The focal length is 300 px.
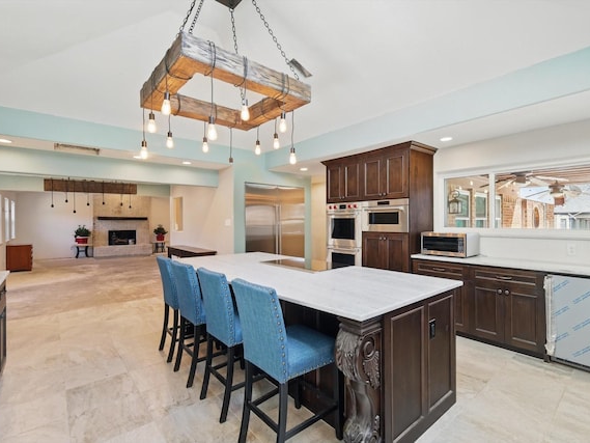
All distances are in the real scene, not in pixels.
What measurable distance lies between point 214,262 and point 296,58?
2.30 meters

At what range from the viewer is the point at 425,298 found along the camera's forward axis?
179 cm

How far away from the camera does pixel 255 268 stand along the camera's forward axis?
2.88 meters

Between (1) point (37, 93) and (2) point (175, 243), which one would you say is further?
(2) point (175, 243)

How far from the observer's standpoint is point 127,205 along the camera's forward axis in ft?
40.0

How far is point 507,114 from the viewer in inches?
107

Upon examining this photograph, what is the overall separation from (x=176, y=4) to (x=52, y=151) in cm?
337

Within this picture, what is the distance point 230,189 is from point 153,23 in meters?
3.08

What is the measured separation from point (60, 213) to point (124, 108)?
391 inches

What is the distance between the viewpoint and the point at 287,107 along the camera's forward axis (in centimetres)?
245

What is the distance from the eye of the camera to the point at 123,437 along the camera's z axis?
6.25 feet

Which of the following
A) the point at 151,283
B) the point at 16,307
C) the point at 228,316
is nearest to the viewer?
the point at 228,316

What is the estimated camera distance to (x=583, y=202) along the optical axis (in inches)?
120

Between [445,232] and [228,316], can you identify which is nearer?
[228,316]

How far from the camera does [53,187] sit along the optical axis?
276 inches

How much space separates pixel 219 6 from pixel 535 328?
418 cm

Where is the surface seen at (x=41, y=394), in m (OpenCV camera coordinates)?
(-1.97, 1.35, 2.39)

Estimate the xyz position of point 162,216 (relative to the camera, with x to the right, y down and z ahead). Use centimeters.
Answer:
(-564, -22, 1294)

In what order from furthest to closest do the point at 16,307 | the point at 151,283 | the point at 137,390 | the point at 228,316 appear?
the point at 151,283 > the point at 16,307 > the point at 137,390 > the point at 228,316

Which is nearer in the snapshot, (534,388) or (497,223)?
(534,388)

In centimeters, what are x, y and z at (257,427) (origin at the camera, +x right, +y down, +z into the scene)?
(-24, 134, 196)

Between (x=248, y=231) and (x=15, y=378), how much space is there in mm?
3617

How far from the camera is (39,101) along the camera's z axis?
136 inches
